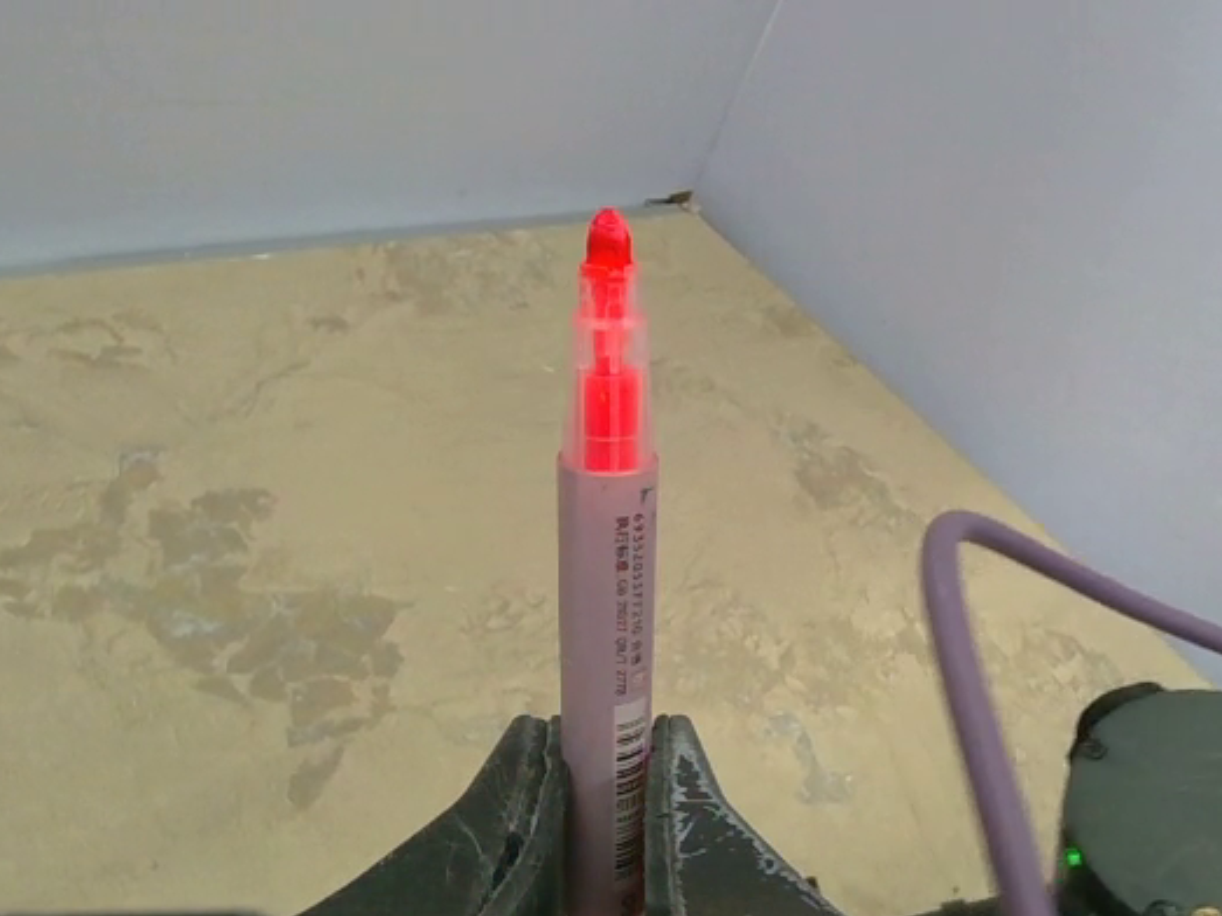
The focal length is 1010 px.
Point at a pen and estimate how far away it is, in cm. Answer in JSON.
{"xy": [606, 466], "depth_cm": 10.7}
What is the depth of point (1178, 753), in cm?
20.0
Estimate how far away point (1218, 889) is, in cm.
18.2
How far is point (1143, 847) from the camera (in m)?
0.190
